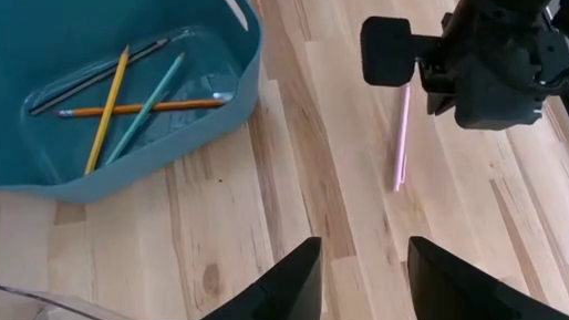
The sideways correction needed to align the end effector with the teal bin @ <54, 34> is 299 mm to the left.
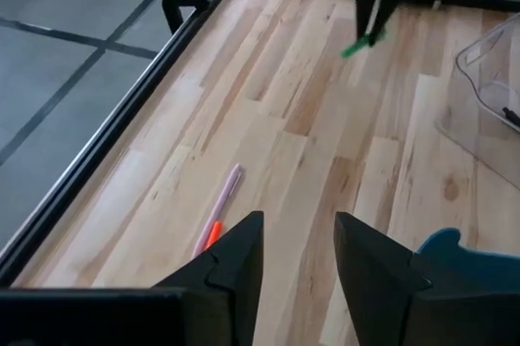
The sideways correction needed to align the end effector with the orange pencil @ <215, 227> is 83 mm to the left.
